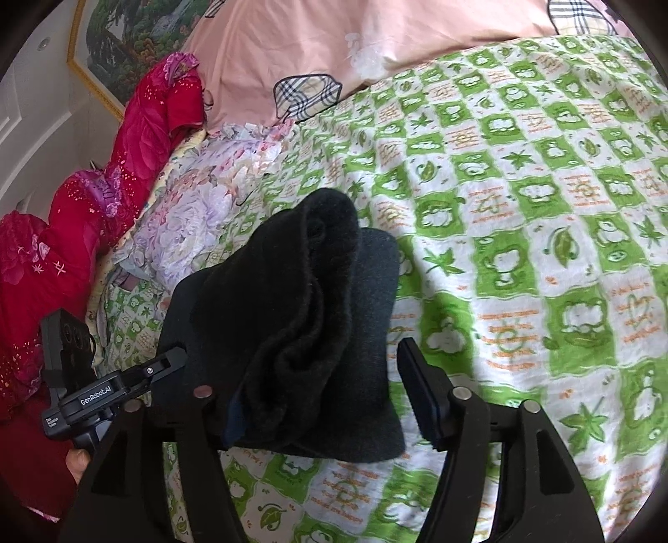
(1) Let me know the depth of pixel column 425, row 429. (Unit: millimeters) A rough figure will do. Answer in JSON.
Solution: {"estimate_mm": 68}
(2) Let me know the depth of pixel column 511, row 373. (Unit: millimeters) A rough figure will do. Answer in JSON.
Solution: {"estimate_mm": 93}
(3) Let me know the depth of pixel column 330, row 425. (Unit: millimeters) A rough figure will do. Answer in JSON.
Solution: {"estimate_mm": 89}
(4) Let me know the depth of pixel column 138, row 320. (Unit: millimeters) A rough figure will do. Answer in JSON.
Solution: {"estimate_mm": 415}
